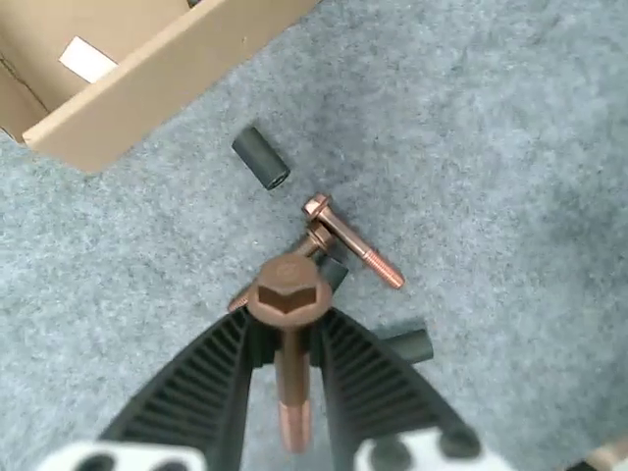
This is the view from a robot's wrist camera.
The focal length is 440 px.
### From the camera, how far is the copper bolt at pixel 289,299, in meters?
0.123 meters

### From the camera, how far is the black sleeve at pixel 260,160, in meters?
0.253 meters

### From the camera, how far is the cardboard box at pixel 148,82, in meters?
0.218 meters

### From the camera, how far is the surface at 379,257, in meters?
0.261 meters

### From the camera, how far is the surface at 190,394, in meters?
0.089 meters

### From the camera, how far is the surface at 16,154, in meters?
0.267 meters

